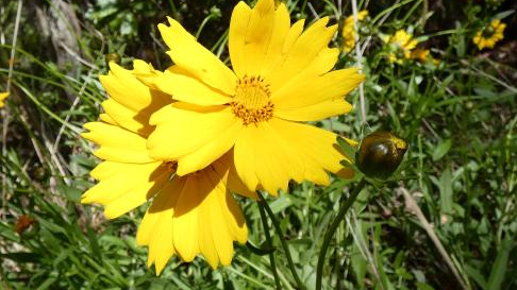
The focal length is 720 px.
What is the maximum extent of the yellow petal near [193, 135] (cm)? About 2.5cm
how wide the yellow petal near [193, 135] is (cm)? About 1.8cm
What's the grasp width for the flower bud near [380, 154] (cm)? About 1.1cm
